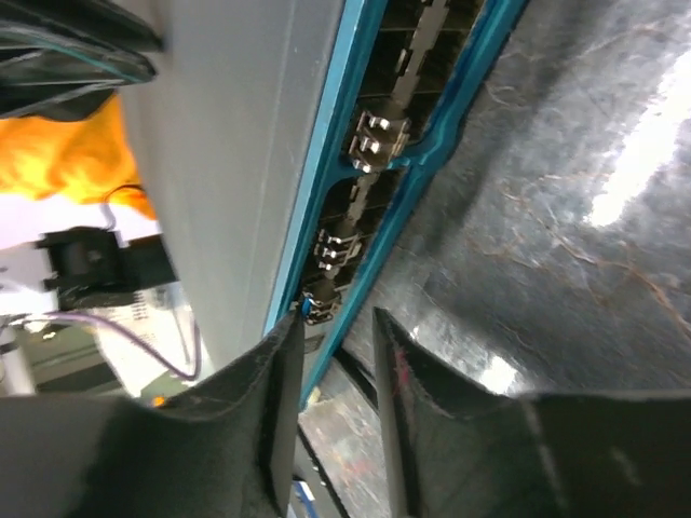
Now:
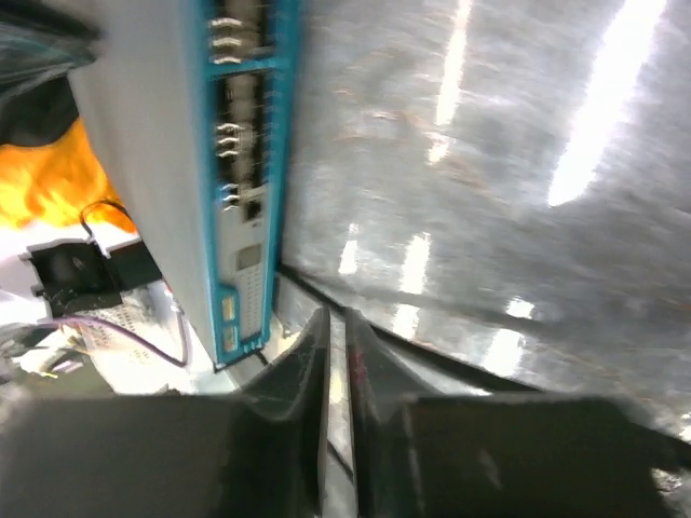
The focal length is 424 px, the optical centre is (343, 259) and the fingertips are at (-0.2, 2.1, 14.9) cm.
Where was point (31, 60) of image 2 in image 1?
[78, 69]
